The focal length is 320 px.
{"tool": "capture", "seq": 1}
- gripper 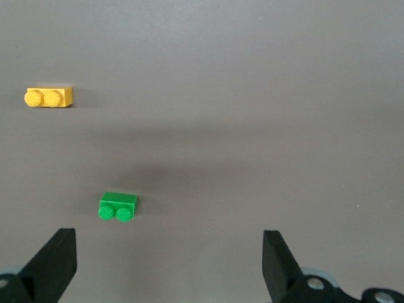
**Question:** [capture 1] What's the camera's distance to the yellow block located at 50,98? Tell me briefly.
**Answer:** Estimated at 51.5 centimeters.

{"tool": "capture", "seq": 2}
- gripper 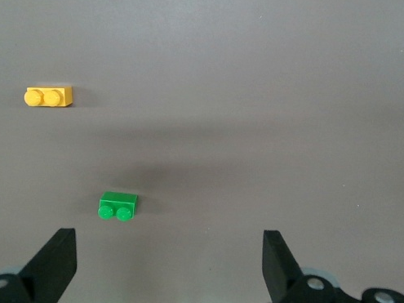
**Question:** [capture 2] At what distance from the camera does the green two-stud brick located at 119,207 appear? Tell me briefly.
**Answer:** Somewhere near 56.0 centimeters.

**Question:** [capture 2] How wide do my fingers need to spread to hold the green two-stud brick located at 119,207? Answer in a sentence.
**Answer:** That'd be about 6.6 centimeters.

